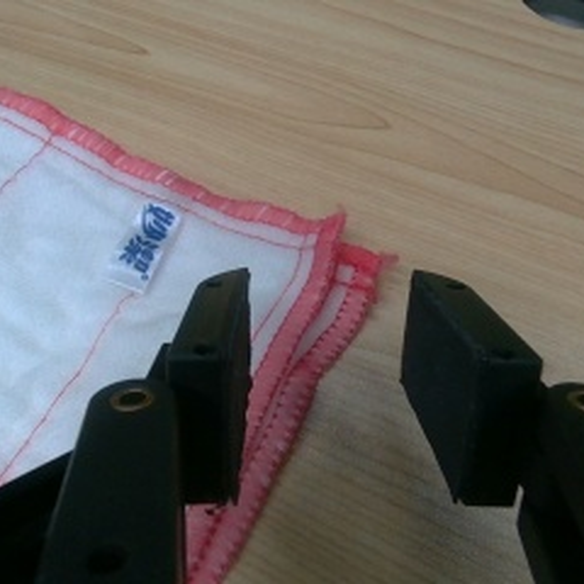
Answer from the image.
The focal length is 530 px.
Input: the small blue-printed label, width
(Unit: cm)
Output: 1.2
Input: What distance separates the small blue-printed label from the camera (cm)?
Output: 15.0
